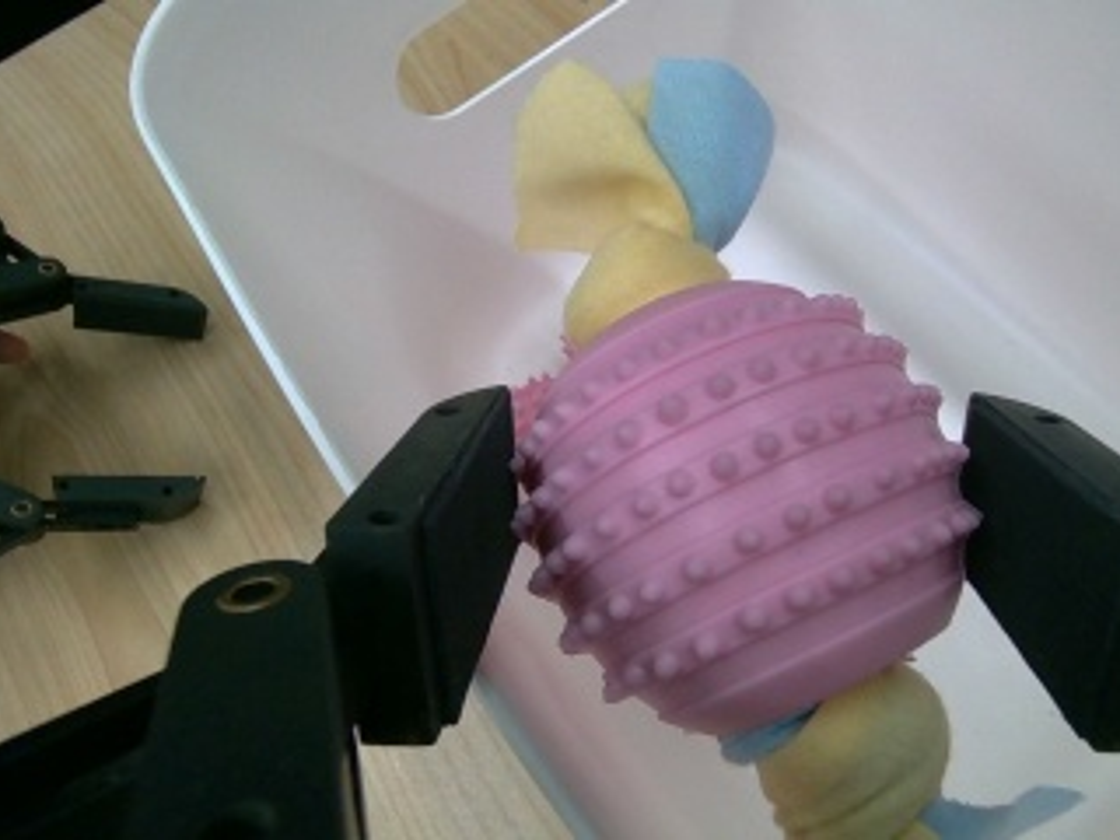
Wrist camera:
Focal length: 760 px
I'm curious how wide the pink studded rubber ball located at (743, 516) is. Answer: 5.1 cm
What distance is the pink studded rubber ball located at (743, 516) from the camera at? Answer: 7.8 cm
